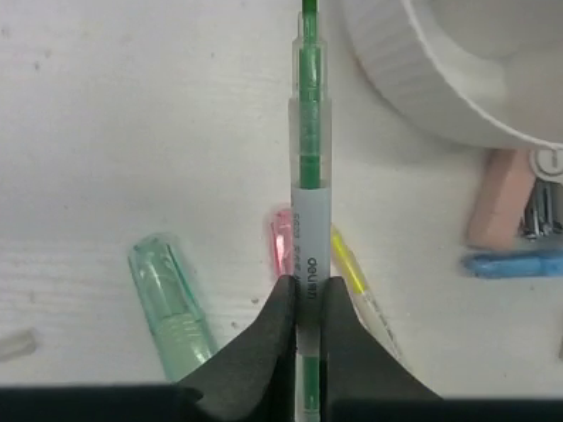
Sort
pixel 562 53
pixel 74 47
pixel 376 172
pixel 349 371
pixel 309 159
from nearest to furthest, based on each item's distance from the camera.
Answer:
pixel 349 371
pixel 309 159
pixel 562 53
pixel 74 47
pixel 376 172

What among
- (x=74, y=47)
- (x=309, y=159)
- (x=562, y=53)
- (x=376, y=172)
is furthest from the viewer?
(x=376, y=172)

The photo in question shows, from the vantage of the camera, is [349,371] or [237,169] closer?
[349,371]

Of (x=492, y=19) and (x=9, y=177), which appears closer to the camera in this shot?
(x=492, y=19)

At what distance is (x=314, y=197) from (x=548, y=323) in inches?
9.25

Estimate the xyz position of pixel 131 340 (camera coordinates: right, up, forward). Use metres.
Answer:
(-0.071, -0.062, 0.271)

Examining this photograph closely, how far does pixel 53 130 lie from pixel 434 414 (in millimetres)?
256

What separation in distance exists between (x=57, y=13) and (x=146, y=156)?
0.236 ft

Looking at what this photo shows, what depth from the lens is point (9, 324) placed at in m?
0.263

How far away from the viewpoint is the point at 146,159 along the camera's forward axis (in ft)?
0.869

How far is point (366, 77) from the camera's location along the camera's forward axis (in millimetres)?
275

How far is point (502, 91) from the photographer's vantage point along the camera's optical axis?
0.256m

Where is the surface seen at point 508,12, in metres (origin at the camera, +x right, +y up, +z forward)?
(0.084, 0.074, 0.200)

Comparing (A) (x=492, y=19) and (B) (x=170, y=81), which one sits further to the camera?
(B) (x=170, y=81)

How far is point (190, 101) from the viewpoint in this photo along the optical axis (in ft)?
0.870

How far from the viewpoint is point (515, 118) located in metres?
0.250

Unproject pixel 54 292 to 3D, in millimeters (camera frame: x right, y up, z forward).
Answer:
(-104, -38, 265)

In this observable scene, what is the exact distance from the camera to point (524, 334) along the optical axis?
0.299 m

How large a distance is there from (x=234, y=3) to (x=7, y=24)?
9.8 cm

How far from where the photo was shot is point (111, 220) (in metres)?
0.265

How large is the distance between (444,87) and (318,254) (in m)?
0.090

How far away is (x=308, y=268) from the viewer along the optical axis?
0.136m

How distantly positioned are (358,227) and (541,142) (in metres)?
0.111
